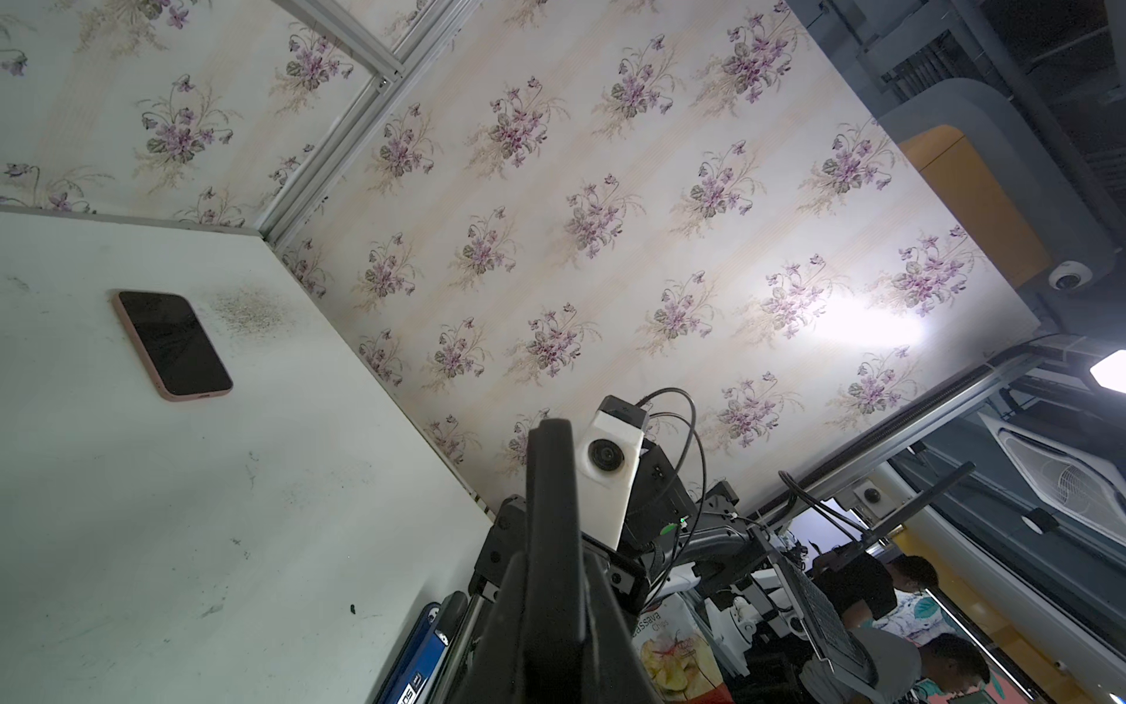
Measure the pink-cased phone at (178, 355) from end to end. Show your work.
Actual size: about 15.6 cm
Opposite edges: (142, 291), (202, 398)
Size in the image = sqrt((202 - 142)^2 + (398 - 291)^2) = 123 px
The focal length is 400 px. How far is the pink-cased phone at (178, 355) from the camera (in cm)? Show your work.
Depth = focal length * actual size / size in the image = 400 * 15.6 / 123 = 50.7 cm
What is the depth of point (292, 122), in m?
0.684
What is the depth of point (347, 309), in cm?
84.5
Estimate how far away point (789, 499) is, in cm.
74.6
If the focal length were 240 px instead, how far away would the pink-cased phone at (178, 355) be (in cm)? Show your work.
Depth = focal length * actual size / size in the image = 240 * 15.6 / 123 = 30.4 cm
